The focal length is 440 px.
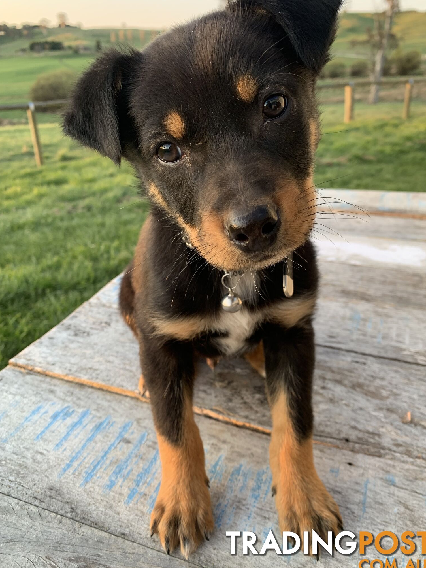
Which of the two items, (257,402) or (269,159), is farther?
(257,402)

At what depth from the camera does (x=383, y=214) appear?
13.6ft

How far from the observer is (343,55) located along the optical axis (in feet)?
27.9

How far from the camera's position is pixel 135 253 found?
8.13 feet

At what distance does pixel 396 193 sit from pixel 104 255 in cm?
328

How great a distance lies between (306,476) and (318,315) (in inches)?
47.6

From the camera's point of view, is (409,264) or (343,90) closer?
(409,264)

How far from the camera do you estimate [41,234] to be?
5138 millimetres

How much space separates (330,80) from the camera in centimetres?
873

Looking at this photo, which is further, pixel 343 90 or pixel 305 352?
pixel 343 90

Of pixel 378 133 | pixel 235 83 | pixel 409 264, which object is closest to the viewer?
pixel 235 83

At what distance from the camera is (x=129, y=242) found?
502 centimetres

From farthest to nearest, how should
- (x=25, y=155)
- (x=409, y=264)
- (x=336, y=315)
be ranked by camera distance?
(x=25, y=155) → (x=409, y=264) → (x=336, y=315)

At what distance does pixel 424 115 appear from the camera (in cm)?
949

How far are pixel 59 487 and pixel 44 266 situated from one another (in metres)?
2.91

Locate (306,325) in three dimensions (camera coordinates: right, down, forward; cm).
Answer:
(40, 18, 187)

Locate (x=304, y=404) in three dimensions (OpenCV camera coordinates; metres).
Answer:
(0.37, 0.49, 1.78)

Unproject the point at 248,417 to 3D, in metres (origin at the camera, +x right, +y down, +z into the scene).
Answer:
(0.16, 0.61, 2.03)

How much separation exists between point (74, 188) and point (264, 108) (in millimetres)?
5415

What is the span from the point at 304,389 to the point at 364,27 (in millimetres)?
9063

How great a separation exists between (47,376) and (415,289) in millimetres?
2332

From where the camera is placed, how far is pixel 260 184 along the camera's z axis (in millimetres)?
1391

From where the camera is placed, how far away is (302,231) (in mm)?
1510
